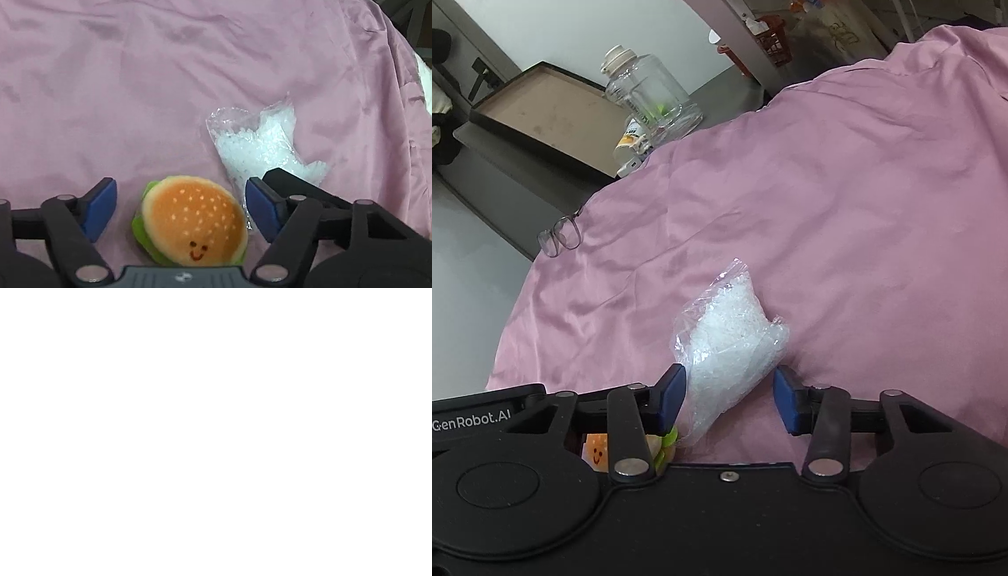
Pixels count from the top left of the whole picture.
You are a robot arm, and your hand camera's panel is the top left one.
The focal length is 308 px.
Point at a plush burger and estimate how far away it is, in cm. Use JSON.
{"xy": [193, 221], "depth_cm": 12.6}
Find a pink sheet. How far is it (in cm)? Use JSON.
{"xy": [62, 20], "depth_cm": 19.9}
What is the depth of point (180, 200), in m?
0.132
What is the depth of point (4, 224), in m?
0.075
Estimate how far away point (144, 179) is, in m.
0.173
